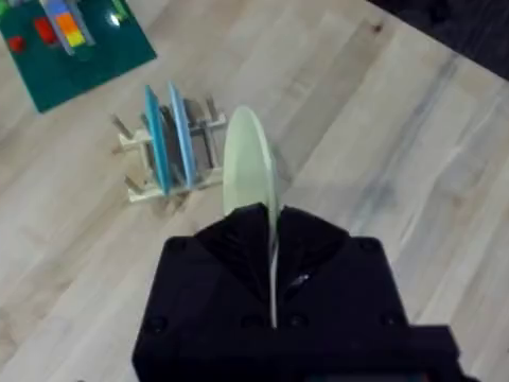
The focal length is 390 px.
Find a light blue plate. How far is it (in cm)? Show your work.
Position in the image: (177, 101)
Endpoints: (174, 85), (192, 185)
Apparent size = √((192 − 174)² + (185 − 85)²) = 102 px
Real size ≈ 9.6 cm
Distance from the camera = focal length × real size / apparent size = 390 × 9.6 / 102 = 36.7 cm
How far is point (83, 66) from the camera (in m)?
0.492
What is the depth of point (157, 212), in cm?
44.7
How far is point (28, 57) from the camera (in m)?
0.494
